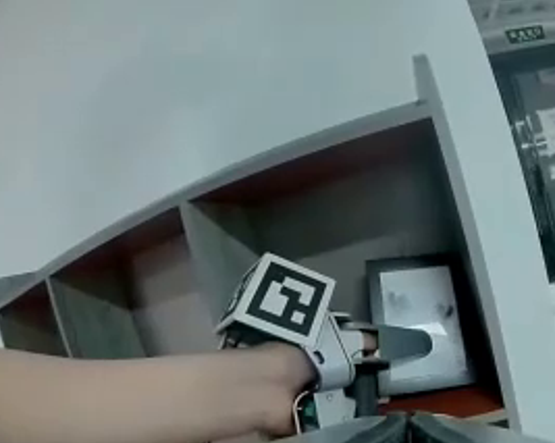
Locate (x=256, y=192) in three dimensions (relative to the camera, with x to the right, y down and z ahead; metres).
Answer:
(-0.024, -0.033, 0.373)

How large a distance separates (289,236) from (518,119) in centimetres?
307.8

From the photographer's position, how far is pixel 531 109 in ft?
7.451

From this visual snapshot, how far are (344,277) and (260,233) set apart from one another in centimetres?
12.6

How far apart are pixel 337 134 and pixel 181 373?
0.228 m

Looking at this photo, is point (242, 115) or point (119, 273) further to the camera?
point (119, 273)

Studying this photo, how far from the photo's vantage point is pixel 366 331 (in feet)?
0.857

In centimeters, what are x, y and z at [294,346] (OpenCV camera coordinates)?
(0.9, 9.3, 23.0)

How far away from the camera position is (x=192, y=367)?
0.235 metres

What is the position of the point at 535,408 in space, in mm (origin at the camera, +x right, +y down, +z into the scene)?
(310, 245, 263)

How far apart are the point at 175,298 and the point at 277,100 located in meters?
0.336

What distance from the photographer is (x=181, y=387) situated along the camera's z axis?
22.9 centimetres

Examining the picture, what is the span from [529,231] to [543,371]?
0.186m

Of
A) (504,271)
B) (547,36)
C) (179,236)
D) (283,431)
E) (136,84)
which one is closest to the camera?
(283,431)

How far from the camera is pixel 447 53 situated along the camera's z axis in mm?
335

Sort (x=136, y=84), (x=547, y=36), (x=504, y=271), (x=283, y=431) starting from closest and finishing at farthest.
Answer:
(x=283, y=431), (x=504, y=271), (x=136, y=84), (x=547, y=36)

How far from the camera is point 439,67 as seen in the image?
340 millimetres

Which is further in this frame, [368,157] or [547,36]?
[547,36]

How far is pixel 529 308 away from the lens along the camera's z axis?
0.279 m

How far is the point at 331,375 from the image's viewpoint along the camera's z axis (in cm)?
21.8

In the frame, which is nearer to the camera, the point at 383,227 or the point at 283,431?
the point at 283,431

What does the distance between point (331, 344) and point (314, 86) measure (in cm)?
33.0

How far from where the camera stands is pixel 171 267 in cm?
52.4
